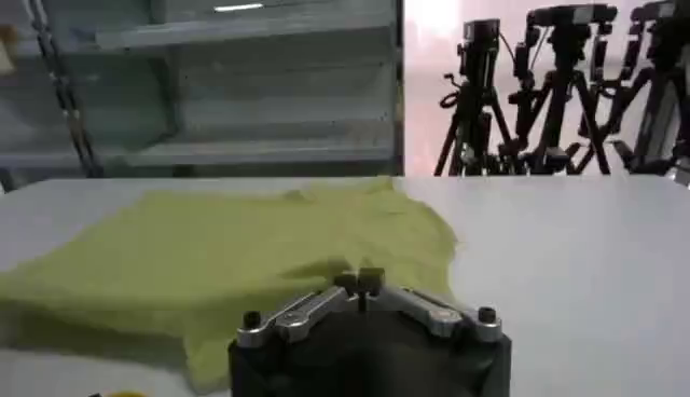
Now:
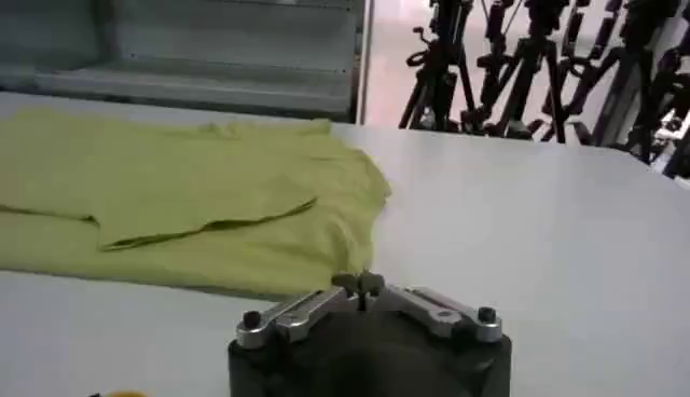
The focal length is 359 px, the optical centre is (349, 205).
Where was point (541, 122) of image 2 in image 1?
[579, 145]
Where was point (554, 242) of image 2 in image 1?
[607, 272]
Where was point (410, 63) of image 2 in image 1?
[443, 104]
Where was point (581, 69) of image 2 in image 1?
[613, 91]
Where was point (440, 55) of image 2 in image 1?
[473, 99]
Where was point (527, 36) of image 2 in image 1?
[554, 68]
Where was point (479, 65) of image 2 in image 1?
[510, 102]
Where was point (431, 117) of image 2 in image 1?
[470, 152]
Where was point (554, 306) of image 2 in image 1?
[613, 327]
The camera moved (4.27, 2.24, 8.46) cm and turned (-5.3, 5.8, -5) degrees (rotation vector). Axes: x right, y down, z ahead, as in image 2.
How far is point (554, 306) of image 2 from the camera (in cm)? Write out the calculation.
In image 1: (613, 327)
Lens distortion: small
Without the rotation = (613, 327) rotated by (5.3, -5.8, 5) degrees = (546, 303)
Shift in x = 546 - 554 = -8 px, too small to triangulate
Depth ≈ 22.8 cm
